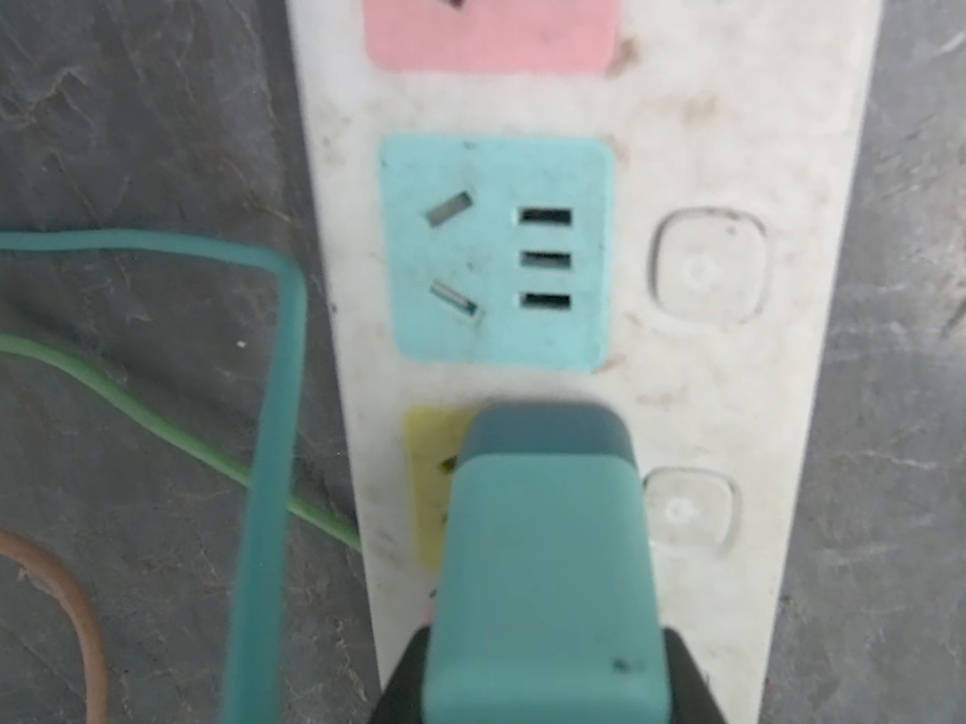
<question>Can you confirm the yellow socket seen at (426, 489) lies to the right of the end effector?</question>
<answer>no</answer>
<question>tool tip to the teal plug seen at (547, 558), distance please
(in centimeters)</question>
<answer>2.6</answer>
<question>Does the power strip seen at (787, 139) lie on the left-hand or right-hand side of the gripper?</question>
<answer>right</answer>
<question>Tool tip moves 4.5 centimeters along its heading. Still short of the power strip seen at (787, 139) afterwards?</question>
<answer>no</answer>
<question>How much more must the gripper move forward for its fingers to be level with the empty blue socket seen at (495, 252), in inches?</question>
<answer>1.1</answer>
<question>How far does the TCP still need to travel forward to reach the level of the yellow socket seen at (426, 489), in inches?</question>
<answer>1.1</answer>
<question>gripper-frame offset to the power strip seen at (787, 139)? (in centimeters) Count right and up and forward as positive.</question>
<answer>3.3, 6.4, 2.4</answer>
